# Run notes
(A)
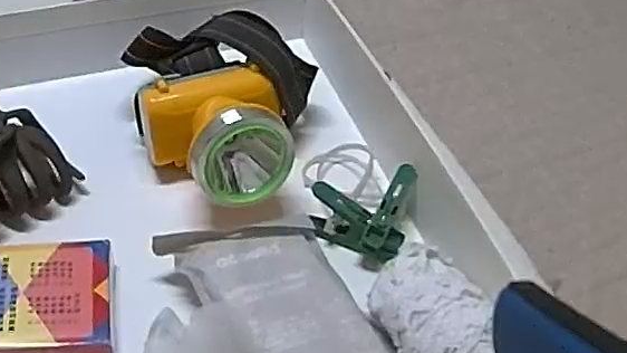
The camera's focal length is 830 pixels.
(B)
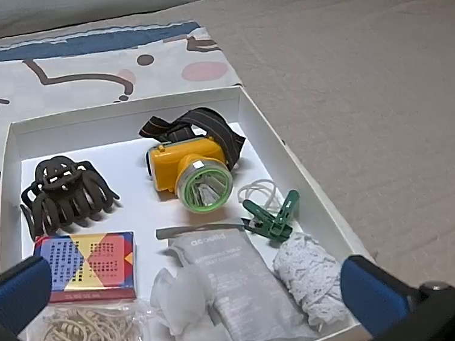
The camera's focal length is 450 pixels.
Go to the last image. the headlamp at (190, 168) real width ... 0.092 m
